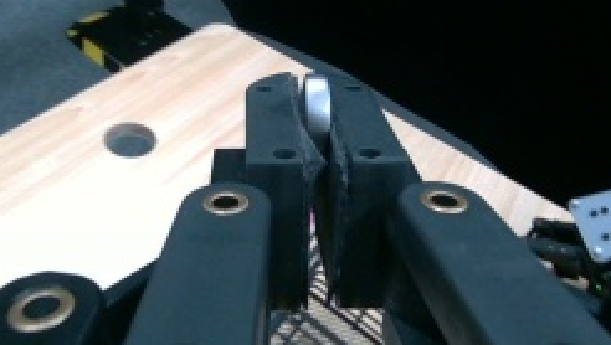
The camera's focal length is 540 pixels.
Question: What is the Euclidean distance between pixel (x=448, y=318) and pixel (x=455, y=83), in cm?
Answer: Roughly 109 cm.

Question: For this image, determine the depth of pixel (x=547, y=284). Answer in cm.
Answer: Roughly 6 cm.

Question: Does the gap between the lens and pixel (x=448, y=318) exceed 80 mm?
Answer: Nope.

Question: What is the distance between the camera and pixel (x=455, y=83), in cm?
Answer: Roughly 110 cm.

